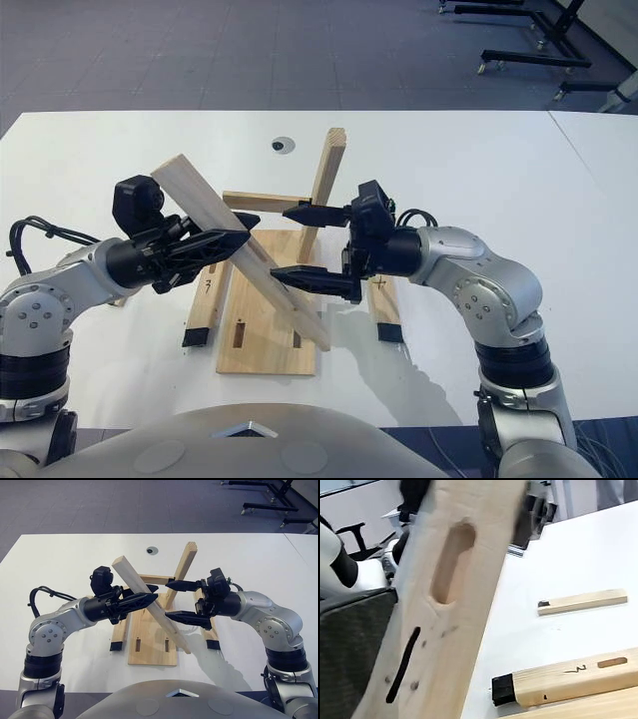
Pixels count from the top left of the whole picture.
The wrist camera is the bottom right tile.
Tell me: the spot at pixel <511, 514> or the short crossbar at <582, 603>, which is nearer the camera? The spot at pixel <511, 514>.
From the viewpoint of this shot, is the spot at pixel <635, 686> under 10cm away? No.
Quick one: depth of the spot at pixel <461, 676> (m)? 0.114m.
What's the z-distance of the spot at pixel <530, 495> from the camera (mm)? 116mm.
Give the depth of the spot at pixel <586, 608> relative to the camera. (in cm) 39.1cm.
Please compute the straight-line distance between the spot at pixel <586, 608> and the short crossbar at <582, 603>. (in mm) 10mm.
